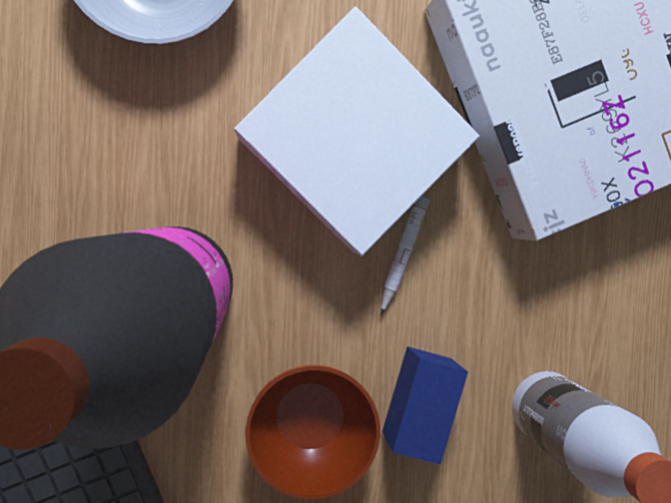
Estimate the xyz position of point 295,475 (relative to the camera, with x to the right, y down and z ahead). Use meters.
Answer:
(-0.031, 0.171, 0.487)

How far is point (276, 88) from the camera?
43.8cm

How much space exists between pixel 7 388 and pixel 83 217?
32.1cm

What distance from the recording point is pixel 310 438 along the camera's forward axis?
505 millimetres

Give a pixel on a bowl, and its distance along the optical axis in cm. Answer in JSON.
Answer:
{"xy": [313, 431], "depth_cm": 50.5}

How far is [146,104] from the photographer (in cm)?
48.1

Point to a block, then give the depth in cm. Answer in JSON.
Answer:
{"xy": [423, 405], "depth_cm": 47.1}

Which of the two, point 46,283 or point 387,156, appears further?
point 387,156

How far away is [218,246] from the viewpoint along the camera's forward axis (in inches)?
19.20

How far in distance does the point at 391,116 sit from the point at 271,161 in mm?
90

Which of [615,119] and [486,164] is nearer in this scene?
[615,119]

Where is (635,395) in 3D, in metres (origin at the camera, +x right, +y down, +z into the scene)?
(0.248, 0.119, 0.536)

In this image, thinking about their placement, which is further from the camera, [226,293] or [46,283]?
[226,293]

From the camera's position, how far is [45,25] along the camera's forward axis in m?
0.470

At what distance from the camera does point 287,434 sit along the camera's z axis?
1.650 feet

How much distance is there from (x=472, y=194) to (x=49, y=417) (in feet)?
1.285

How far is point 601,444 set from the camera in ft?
1.331

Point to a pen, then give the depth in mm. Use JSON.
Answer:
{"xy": [404, 250], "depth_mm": 498}

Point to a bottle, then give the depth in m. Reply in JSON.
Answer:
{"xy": [99, 338], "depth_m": 0.214}

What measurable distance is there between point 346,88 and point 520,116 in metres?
0.127

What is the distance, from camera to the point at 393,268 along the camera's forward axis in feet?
1.638
